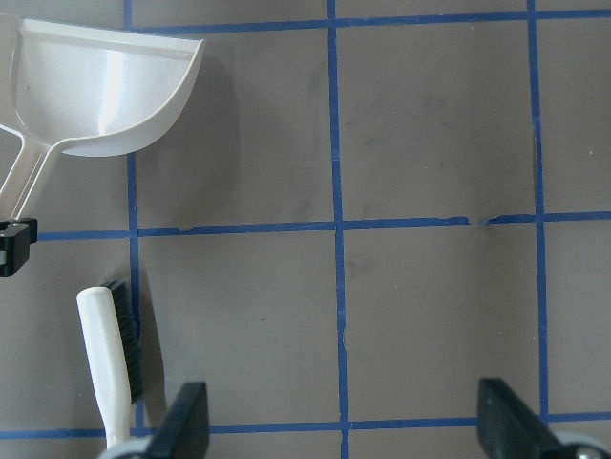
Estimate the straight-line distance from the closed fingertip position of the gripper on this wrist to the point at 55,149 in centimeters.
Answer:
35.8

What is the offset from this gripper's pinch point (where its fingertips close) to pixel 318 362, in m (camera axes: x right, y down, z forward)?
(-0.002, 0.102, 0.364)

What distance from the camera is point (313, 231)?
0.522 m

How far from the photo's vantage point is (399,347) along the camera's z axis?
0.522m

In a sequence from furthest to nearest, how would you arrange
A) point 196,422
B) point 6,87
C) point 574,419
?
point 574,419 → point 6,87 → point 196,422

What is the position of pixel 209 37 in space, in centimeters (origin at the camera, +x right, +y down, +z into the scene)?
(-12.0, -22.2, 51.9)

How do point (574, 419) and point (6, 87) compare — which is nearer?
point (6, 87)

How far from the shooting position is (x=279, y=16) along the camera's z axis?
51.8 centimetres

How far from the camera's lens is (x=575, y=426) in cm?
52.0

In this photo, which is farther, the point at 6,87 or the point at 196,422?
the point at 6,87

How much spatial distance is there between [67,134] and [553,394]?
0.641 metres

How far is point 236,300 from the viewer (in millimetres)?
524

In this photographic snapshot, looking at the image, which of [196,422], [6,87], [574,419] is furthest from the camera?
[574,419]

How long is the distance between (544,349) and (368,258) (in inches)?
9.23

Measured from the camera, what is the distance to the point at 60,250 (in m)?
0.526

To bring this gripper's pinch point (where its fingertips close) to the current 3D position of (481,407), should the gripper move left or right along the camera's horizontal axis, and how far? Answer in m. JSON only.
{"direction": "right", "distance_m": 0.045}

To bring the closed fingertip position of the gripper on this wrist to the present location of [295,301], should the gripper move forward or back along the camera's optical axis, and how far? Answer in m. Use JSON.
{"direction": "forward", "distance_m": 0.364}

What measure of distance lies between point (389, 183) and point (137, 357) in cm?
35.9

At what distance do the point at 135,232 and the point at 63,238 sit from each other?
0.087 metres

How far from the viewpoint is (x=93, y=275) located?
0.526m

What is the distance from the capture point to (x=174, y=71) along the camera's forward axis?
0.512 metres

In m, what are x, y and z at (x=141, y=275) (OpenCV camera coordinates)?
(-0.202, 0.059, 0.525)

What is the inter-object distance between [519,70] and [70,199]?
0.553 meters

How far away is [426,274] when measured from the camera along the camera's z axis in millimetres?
521

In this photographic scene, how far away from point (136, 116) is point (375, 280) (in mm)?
341

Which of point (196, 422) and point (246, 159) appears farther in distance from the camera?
point (246, 159)

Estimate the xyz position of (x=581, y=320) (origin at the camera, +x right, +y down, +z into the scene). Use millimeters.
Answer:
(319, 111, 518)
